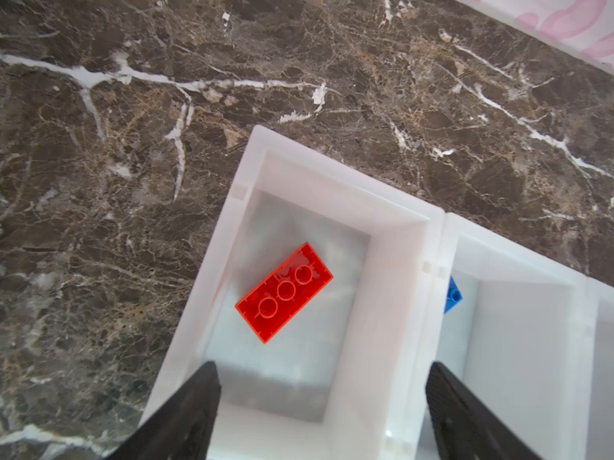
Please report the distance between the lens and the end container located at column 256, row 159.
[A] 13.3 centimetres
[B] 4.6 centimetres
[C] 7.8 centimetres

[A]

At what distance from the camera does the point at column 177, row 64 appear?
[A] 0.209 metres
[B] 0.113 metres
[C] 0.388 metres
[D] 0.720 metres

[A]

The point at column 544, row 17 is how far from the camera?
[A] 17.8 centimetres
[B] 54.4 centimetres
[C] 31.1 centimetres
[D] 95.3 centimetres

[C]

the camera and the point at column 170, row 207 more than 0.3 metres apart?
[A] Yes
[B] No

[B]

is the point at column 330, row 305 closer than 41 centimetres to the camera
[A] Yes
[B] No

[A]

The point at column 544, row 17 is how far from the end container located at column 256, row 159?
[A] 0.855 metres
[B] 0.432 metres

[B]

